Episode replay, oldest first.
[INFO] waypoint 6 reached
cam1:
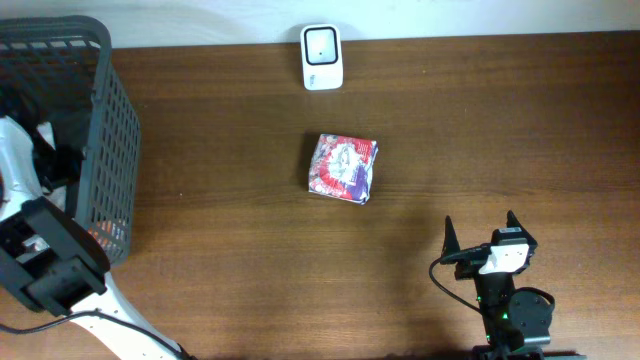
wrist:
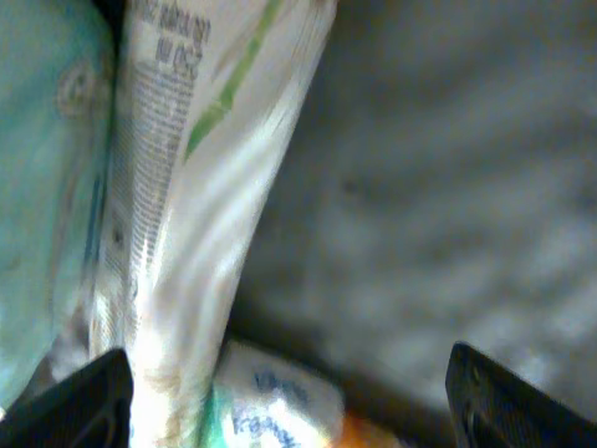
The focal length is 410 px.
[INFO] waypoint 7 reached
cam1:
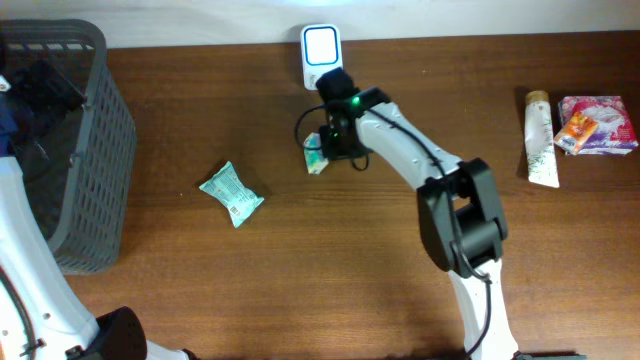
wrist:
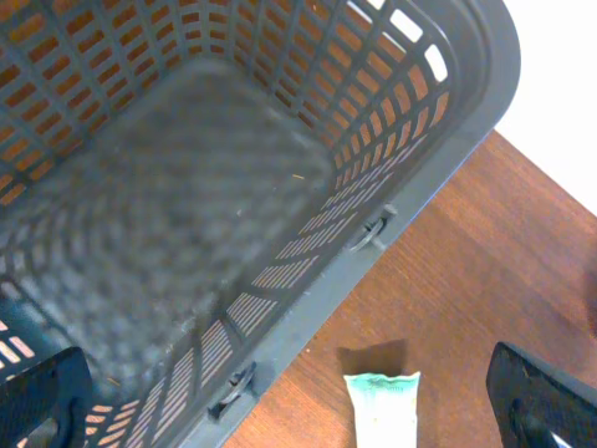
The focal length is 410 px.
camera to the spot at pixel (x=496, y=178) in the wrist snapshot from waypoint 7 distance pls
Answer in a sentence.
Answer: The depth of the spot at pixel (x=496, y=178) in the wrist snapshot from waypoint 7 is 54.8cm.
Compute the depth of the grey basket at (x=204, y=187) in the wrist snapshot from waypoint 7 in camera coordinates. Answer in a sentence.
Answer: Looking through the camera, the grey basket at (x=204, y=187) in the wrist snapshot from waypoint 7 is about 45.4cm away.
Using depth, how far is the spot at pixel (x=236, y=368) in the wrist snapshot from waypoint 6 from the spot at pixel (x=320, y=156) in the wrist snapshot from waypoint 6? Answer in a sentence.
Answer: The distance of the spot at pixel (x=236, y=368) in the wrist snapshot from waypoint 6 from the spot at pixel (x=320, y=156) in the wrist snapshot from waypoint 6 is about 9.6cm.
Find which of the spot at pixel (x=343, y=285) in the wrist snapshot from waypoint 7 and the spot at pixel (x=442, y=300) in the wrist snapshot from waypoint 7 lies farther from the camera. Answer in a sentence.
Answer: Measured from the camera, the farther of the spot at pixel (x=343, y=285) in the wrist snapshot from waypoint 7 and the spot at pixel (x=442, y=300) in the wrist snapshot from waypoint 7 is the spot at pixel (x=442, y=300) in the wrist snapshot from waypoint 7.
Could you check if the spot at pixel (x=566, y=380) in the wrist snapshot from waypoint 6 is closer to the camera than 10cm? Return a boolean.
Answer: False
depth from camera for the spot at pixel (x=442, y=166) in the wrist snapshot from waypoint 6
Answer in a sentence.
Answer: The spot at pixel (x=442, y=166) in the wrist snapshot from waypoint 6 lies at roughly 14.0cm from the camera.
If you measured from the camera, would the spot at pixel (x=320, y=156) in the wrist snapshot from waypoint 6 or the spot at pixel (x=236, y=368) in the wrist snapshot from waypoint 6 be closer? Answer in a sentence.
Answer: In the depth comparison of the spot at pixel (x=320, y=156) in the wrist snapshot from waypoint 6 and the spot at pixel (x=236, y=368) in the wrist snapshot from waypoint 6, the closer one is the spot at pixel (x=320, y=156) in the wrist snapshot from waypoint 6.
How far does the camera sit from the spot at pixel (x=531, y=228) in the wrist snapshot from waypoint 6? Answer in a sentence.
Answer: Along the camera's viewing axis, the spot at pixel (x=531, y=228) in the wrist snapshot from waypoint 6 is 14.2cm out.
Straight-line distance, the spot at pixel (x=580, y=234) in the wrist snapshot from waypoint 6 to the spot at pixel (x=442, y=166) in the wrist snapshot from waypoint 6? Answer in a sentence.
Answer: The actual distance between the spot at pixel (x=580, y=234) in the wrist snapshot from waypoint 6 and the spot at pixel (x=442, y=166) in the wrist snapshot from waypoint 6 is close to 5.3cm.
